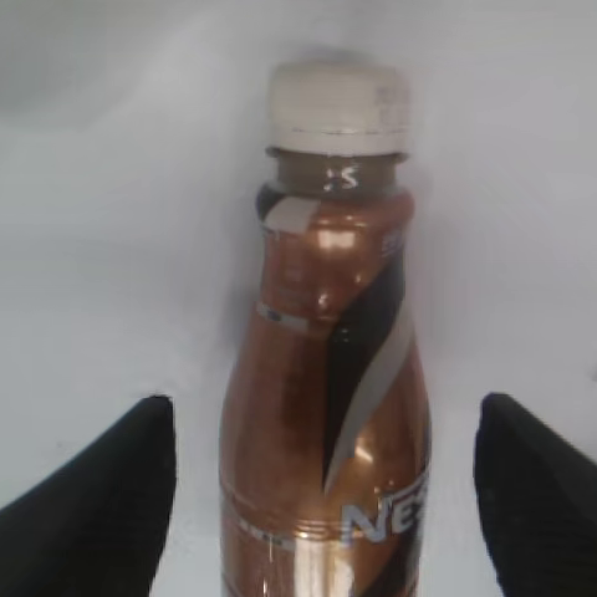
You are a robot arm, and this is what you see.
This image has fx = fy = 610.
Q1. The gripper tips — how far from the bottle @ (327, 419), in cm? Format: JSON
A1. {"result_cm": 1.5}

